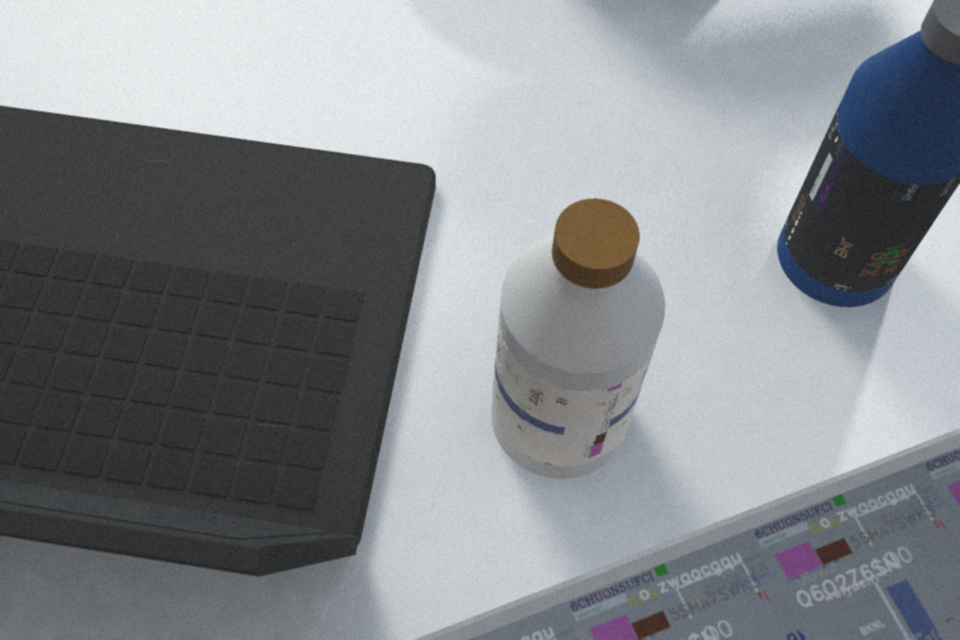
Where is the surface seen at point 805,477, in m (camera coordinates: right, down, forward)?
(0.148, 0.072, 0.507)

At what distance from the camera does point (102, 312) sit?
0.525 meters

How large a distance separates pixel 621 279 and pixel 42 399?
275mm

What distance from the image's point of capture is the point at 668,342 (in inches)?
21.28

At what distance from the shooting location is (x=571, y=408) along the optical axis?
44.0cm

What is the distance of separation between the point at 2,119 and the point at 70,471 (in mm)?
209

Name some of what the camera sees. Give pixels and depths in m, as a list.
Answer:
- bottle [574, 342]: 0.408 m

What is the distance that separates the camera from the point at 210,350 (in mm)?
517

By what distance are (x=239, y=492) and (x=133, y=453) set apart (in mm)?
51

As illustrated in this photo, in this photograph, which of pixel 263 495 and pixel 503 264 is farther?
pixel 503 264

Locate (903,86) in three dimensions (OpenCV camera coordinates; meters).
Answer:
(0.169, -0.093, 0.444)

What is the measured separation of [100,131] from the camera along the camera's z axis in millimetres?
580

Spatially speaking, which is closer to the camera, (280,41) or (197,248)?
(197,248)

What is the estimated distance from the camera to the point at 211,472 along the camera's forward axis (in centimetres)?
48.6

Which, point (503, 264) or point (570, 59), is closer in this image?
point (503, 264)

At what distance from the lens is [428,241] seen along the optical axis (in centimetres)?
56.6

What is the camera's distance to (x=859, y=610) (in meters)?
1.122

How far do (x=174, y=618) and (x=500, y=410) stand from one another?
0.163 meters
